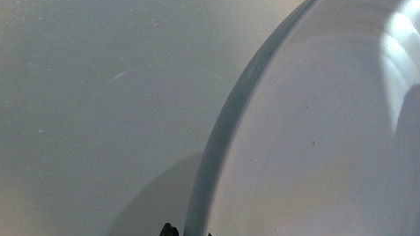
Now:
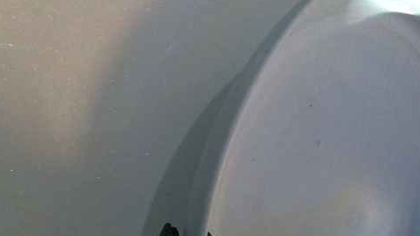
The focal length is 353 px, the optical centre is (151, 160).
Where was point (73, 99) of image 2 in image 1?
[128, 197]
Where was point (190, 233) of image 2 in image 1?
on the gripper
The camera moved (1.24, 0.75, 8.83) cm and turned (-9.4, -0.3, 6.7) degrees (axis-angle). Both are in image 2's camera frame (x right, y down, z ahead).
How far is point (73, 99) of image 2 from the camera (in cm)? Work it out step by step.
Same point in image 1: (128, 197)
Lens distortion: small
Without the rotation = (128, 197) rotated by (9.4, 0.3, -6.7) degrees = (131, 141)
Parallax in x = 131 - 73 = 58 px
Pixels from centre = 131 - 151 = -20 px
Depth = (focal length * move right - pixels from centre * move ahead) / parallax = (353 * 1.24 - (-20) * 8.83) / 58 = (437.72 - (-176.6)) / 58 = 614.32 / 58 = 10.6 cm
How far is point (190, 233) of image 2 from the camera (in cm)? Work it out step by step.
Same point in image 1: it moves with the camera, so can't triangulate
Depth by eye ~ 9.0 cm
